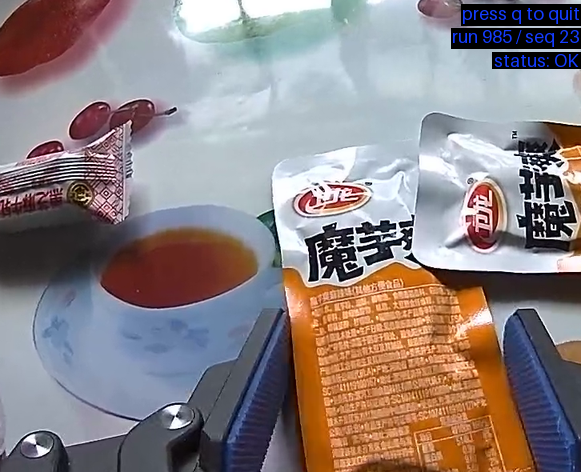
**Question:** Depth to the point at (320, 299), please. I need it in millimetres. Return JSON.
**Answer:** {"estimate_mm": 128}

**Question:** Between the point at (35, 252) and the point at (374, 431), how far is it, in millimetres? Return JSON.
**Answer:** {"estimate_mm": 127}

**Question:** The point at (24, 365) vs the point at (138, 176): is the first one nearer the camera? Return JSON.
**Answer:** {"estimate": true}

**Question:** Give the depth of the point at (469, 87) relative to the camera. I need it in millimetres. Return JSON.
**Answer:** {"estimate_mm": 157}

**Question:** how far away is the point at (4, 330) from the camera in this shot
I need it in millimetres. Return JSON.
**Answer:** {"estimate_mm": 148}

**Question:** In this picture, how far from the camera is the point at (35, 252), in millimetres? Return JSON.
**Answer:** {"estimate_mm": 159}

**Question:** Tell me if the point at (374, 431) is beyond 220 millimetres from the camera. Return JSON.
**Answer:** {"estimate": false}

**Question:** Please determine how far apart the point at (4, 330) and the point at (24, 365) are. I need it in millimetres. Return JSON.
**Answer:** {"estimate_mm": 16}

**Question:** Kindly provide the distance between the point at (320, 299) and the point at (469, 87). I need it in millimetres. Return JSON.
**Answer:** {"estimate_mm": 91}

